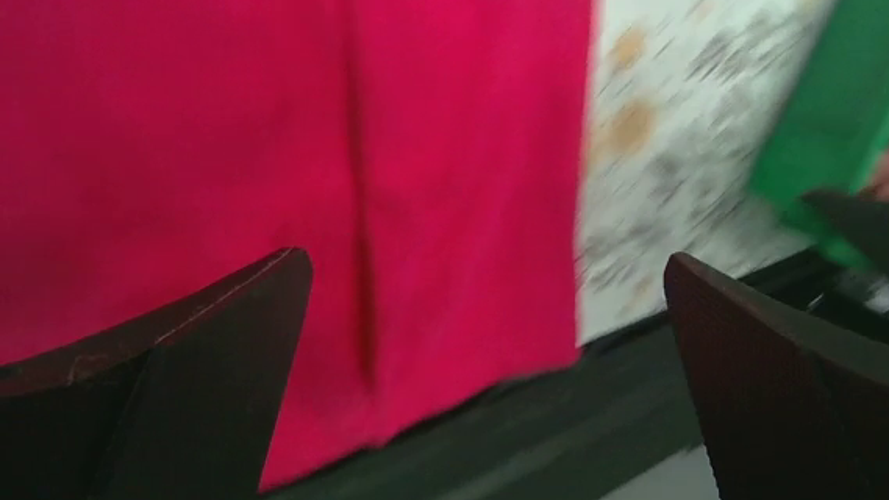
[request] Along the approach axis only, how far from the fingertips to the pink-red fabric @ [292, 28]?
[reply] About 6.8cm, forward only.
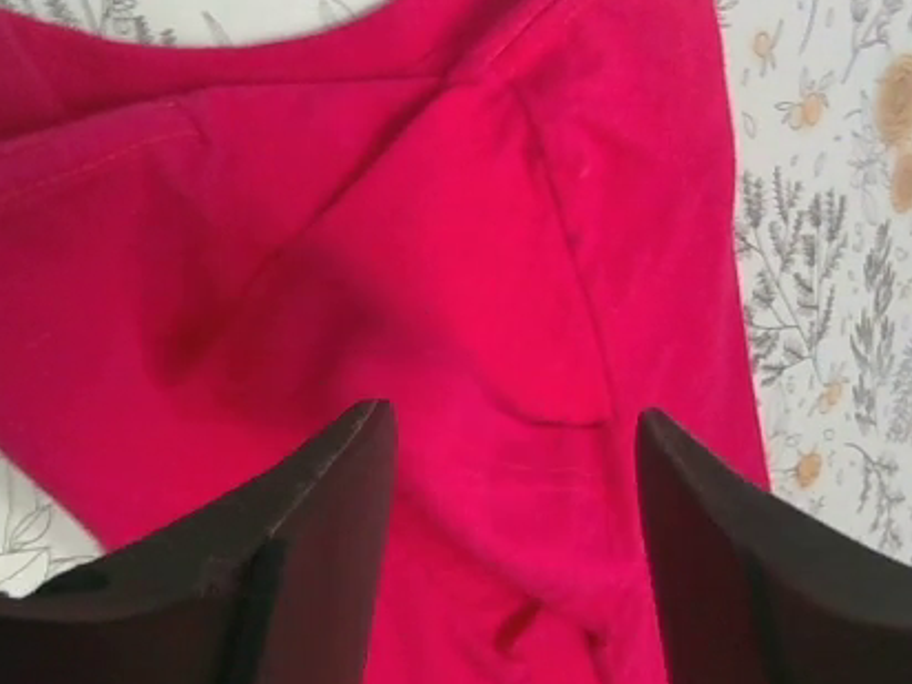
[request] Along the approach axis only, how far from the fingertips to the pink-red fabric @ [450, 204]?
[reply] About 9.8cm, forward only.
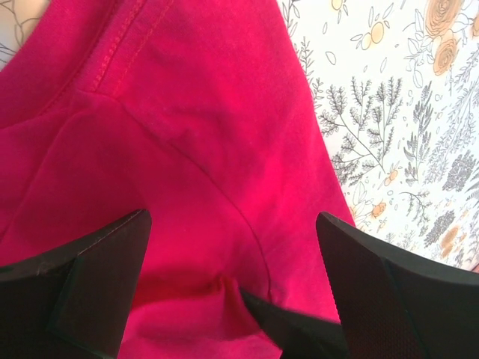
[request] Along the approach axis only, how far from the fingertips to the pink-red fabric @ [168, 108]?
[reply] About 2.8cm, forward only.
